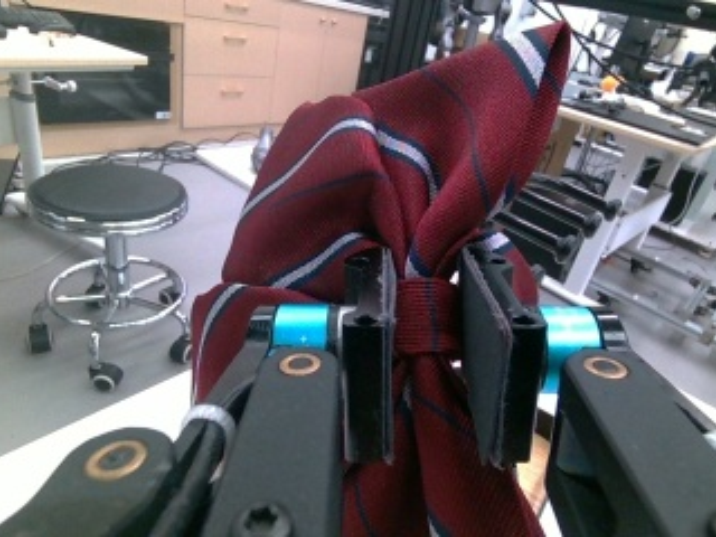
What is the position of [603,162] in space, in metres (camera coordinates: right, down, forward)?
(1.813, -0.786, 3.502)

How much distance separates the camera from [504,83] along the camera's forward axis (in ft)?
0.350

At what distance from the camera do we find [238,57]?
2.611 metres

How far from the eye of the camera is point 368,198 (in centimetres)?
10.9

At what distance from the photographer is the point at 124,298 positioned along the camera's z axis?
1226 millimetres

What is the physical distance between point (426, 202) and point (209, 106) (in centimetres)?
278.0

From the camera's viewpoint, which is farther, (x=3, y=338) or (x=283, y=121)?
(x=283, y=121)

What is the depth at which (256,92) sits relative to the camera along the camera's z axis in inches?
110.00

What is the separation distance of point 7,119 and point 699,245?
10.636 feet

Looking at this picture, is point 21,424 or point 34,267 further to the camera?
point 34,267

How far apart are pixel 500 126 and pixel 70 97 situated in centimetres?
252.6

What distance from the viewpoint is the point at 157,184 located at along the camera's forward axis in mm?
1162

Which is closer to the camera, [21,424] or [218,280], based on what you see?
[21,424]

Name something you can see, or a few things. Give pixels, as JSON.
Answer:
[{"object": "dark red tie", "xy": [408, 144]}]

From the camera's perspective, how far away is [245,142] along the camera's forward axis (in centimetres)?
287.7

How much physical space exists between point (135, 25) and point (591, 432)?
262.1 cm

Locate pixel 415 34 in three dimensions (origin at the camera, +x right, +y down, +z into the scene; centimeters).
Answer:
(35.2, -143.1, 294.9)

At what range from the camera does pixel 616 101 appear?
76.08 inches
